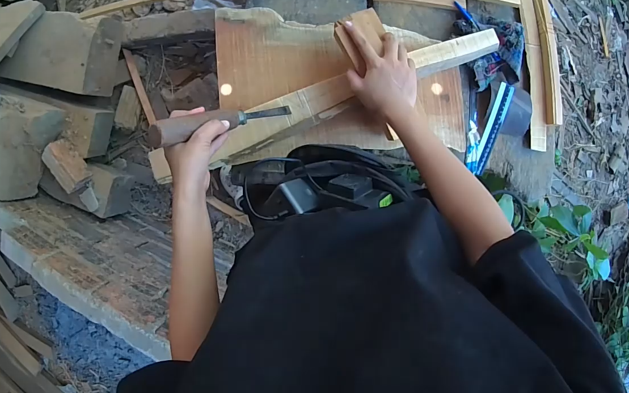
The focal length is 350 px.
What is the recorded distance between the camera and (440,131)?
0.592 metres

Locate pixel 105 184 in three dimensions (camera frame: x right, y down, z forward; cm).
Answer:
(-68.9, -3.8, 100.4)

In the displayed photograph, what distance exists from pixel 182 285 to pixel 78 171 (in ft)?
2.872

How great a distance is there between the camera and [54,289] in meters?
0.637

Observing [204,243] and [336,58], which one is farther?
[336,58]

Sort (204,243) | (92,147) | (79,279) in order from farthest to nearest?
1. (92,147)
2. (79,279)
3. (204,243)

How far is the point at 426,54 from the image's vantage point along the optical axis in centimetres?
55.4

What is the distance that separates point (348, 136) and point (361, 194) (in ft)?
0.725

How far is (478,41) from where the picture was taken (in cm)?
54.7

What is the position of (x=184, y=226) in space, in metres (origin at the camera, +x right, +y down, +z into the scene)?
(-0.141, 0.034, 0.362)

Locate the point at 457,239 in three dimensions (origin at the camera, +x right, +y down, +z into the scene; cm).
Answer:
(15.3, 4.6, 34.9)

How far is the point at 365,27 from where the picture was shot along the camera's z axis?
0.473m

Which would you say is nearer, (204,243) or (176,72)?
(204,243)

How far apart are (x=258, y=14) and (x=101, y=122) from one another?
2.462ft

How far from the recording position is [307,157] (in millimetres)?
475

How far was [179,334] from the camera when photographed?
34.2 cm

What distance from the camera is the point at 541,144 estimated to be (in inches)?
23.91

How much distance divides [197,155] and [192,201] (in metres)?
0.053

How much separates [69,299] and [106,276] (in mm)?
131

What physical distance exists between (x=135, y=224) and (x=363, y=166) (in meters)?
1.072

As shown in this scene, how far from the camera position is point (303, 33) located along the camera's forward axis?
0.579 meters

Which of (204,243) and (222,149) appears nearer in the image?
(204,243)

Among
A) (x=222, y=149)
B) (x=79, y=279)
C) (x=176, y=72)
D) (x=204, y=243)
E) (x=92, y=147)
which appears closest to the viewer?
(x=204, y=243)
